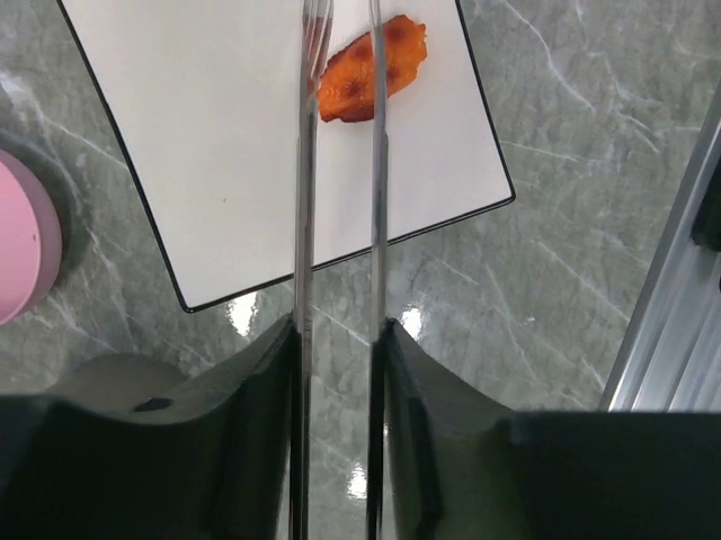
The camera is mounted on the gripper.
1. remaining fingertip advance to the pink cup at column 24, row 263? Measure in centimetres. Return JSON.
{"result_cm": 9}
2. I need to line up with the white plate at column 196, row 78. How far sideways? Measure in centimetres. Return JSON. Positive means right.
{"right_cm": -9}
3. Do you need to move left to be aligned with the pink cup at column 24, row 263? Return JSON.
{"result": true}
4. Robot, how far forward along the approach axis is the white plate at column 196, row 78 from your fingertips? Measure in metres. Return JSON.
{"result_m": 0.17}
